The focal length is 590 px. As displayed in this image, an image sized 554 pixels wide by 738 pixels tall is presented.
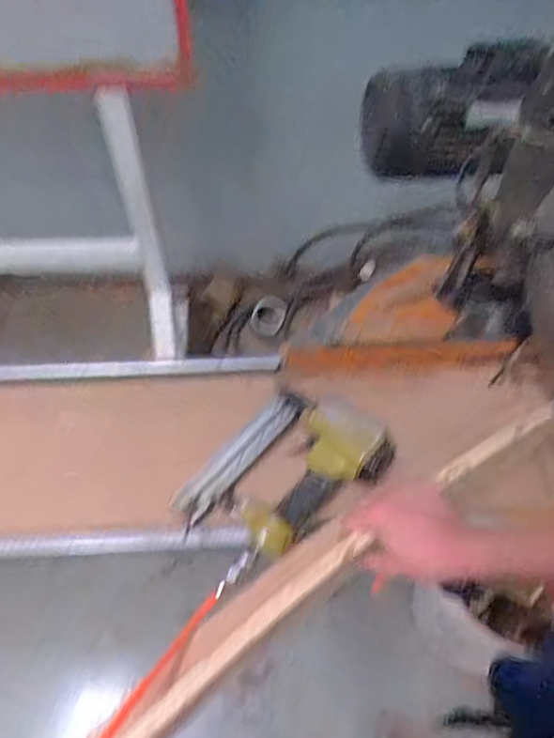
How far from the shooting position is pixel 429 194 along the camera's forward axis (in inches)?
55.03

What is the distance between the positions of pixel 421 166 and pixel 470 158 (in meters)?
0.105

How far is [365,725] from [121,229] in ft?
4.013

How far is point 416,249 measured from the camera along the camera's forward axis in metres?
1.746

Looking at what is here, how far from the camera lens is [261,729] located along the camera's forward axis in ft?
3.920

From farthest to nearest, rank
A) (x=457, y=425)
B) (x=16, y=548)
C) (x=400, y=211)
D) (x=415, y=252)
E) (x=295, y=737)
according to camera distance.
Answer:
(x=415, y=252) > (x=400, y=211) > (x=295, y=737) > (x=457, y=425) > (x=16, y=548)

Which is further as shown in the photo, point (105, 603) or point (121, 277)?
point (121, 277)

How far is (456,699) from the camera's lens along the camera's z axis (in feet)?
3.939

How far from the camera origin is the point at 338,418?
2.528ft

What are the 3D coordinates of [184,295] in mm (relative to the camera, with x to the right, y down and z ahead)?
(-270, -215, 1730)

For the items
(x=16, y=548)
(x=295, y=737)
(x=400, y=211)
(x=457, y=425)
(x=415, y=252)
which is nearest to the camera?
(x=16, y=548)

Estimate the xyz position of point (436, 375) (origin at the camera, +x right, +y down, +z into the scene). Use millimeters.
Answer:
(222, 9, 827)

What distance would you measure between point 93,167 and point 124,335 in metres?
0.593

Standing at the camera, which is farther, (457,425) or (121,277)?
(121,277)

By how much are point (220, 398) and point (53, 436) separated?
0.227 meters

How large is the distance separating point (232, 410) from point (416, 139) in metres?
0.487

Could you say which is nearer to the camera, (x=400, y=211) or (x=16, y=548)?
(x=16, y=548)

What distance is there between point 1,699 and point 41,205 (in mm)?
1117

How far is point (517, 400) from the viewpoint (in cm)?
81.4

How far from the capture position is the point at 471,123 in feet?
2.602

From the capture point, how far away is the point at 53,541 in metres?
0.738

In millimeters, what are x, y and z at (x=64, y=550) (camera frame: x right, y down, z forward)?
(-265, 227, 740)

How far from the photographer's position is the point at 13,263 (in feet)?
5.311
